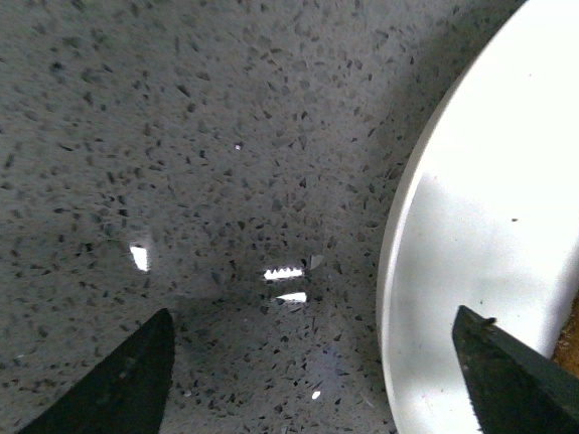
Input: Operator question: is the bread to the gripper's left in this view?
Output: no
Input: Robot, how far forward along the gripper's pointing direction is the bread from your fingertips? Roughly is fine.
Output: Around 1 cm to go.
